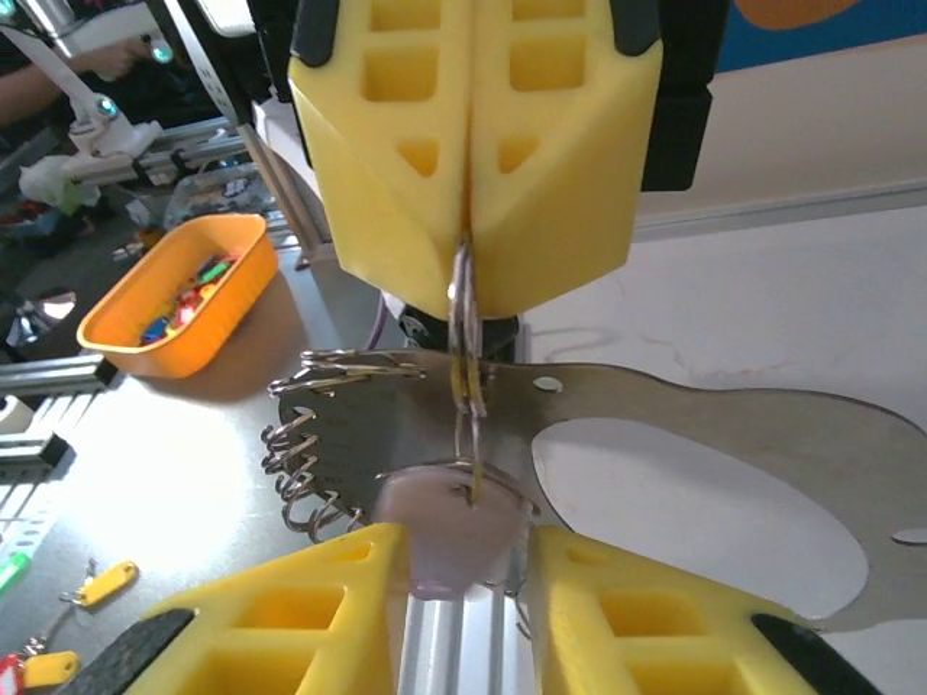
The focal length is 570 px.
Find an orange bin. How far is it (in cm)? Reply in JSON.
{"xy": [118, 322], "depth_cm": 69.3}
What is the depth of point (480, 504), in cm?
9.2
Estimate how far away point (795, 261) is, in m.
0.564
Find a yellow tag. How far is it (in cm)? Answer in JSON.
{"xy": [118, 578], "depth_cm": 48.5}
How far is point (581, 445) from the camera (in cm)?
47.8
